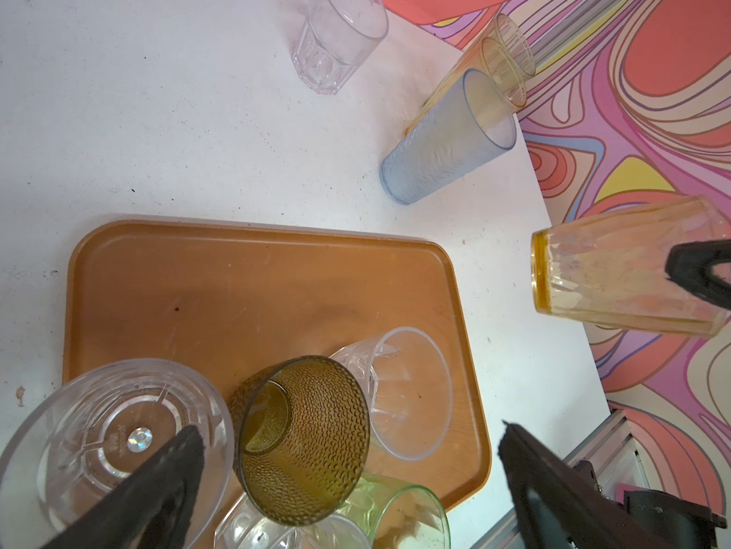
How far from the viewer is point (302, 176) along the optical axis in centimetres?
32.5

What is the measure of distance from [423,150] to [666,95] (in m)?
0.547

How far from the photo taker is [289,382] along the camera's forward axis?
0.781ft

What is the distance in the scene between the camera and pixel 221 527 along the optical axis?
0.209 meters

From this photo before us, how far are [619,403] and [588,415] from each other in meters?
0.150

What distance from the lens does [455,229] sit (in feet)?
1.517

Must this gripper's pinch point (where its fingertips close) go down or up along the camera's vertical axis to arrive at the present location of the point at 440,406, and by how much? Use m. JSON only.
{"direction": "down", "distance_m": 0.047}

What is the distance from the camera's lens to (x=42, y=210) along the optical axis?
195mm

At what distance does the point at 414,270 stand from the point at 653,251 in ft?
0.733

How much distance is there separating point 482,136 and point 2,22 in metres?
0.380

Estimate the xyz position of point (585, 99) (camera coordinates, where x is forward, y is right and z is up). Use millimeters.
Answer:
(657, 455, 341)

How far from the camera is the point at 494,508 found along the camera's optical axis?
370 millimetres

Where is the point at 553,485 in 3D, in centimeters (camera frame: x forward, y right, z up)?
(7.1, 4.1, -4.4)

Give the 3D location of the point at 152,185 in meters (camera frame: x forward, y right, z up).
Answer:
(0.238, -0.172, 0.067)

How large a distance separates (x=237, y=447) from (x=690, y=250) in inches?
9.94

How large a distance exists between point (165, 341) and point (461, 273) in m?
0.364

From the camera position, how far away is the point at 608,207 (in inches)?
25.03

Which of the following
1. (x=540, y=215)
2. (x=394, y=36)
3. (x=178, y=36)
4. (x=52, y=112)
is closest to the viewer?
(x=52, y=112)

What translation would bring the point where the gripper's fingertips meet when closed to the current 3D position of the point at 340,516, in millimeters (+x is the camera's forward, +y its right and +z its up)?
(77, -9, -75)

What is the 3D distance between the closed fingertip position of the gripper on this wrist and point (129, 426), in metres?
0.181

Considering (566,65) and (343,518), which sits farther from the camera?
(566,65)

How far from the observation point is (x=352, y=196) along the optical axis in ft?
1.182

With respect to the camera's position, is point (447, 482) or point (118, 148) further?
point (447, 482)

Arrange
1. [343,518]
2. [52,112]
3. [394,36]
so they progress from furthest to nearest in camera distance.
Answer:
[394,36] > [52,112] > [343,518]

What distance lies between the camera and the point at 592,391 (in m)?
0.581

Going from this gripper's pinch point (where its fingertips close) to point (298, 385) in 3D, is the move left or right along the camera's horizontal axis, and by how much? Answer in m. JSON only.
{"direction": "left", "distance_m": 0.046}
